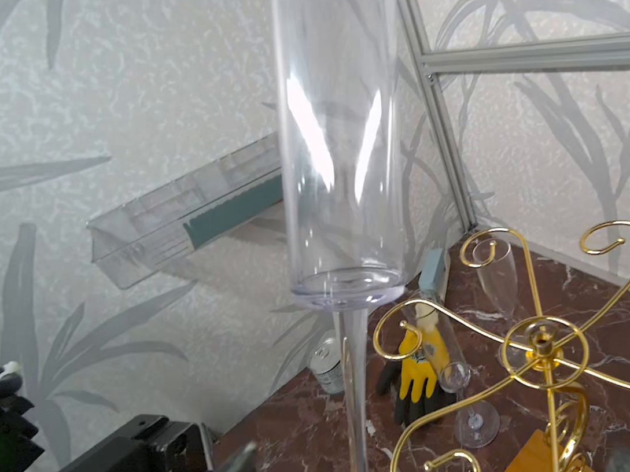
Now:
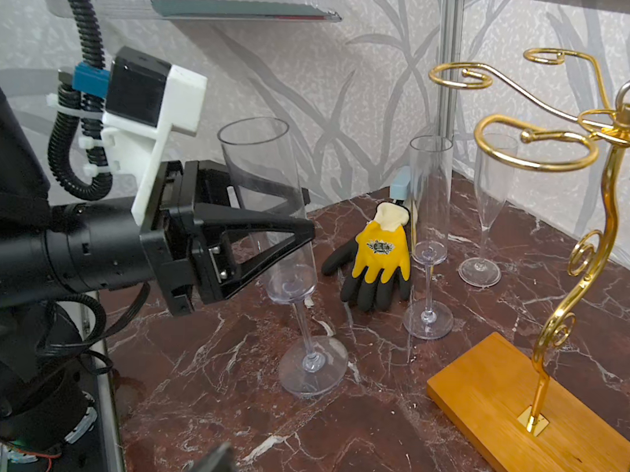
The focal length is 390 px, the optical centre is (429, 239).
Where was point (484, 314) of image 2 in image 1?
[528, 404]
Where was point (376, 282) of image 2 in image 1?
[422, 398]
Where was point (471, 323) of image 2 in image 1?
[516, 417]
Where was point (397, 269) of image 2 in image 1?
[439, 376]
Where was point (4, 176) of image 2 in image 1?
moved
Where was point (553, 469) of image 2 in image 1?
out of view
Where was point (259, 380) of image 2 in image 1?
out of view
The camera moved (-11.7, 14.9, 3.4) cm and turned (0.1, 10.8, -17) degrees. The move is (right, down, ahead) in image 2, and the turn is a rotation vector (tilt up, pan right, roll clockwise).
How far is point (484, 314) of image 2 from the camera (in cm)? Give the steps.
Same point in image 1: (528, 404)
Lens distortion: small, but non-square pixels can throw off triangulation
Depth by eye: about 56.6 cm
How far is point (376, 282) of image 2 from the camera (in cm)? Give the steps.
Same point in image 1: (422, 398)
Lens distortion: small, but non-square pixels can throw off triangulation
Depth by eye: about 57.3 cm
